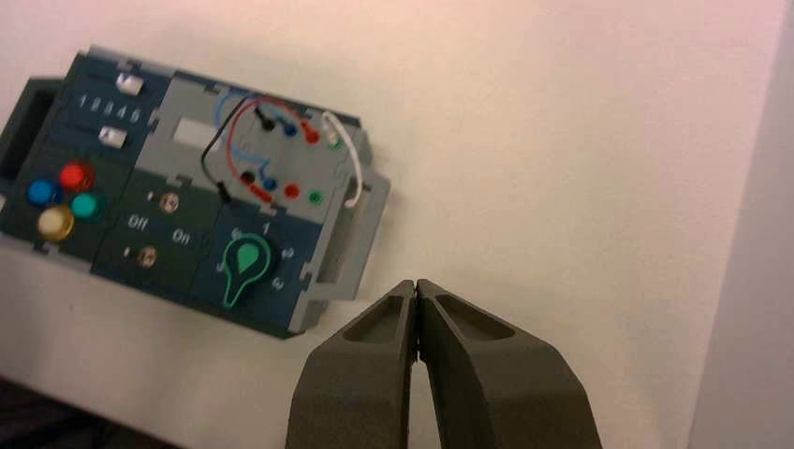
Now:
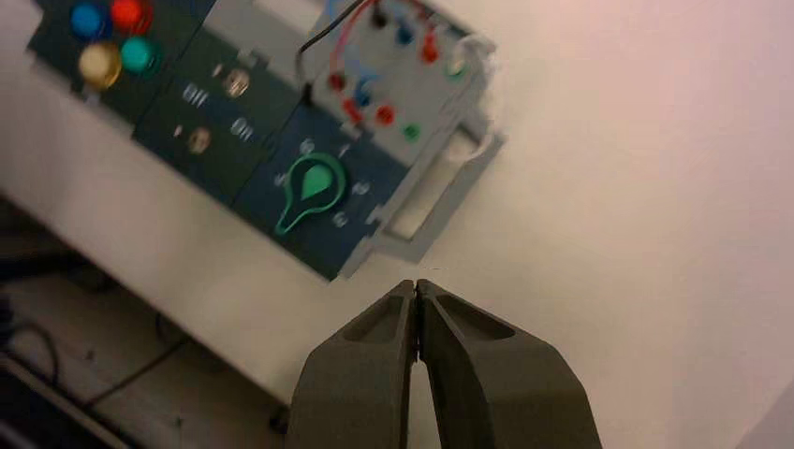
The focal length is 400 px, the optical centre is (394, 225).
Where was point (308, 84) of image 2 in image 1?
[220, 184]
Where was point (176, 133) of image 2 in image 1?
[125, 254]
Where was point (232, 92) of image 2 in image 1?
[167, 210]
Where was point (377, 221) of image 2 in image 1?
[308, 275]
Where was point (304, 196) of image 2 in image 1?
[241, 271]
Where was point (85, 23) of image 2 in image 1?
[39, 194]
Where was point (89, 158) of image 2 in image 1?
[58, 310]
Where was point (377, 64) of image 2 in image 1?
[275, 156]
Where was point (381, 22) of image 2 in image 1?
[270, 126]
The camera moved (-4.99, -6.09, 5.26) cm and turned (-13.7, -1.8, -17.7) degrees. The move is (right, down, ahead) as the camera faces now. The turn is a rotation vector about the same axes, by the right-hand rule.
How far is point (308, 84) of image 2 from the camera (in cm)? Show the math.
In image 1: (220, 184)
Lens distortion: small
Corrected for the turn = (220, 184) rotated by (13.7, 1.8, 17.7) degrees = (260, 32)
Parallax in y = 32 - 84 = -52 px
Pixels from centre = 32 - 225 = -193 px
Depth = (focal length * move down - pixels from centre * move ahead) / parallax = (400 * (-6.09) - (-193) * 5.26) / (-52) = (-2436 - (-1015.18)) / (-52) = -1420.82 / (-52) = 27.3 cm
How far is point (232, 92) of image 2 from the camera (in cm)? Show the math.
In image 1: (167, 210)
Lens distortion: small
Corrected for the turn = (167, 210) rotated by (13.7, 1.8, 17.7) degrees = (201, 43)
Parallax in y = 43 - 92 = -49 px
Pixels from centre = 43 - 225 = -182 px
Depth = (focal length * move down - pixels from centre * move ahead) / parallax = (400 * (-6.09) - (-182) * 5.26) / (-49) = (-2436 - (-957.32)) / (-49) = -1478.68 / (-49) = 30.2 cm
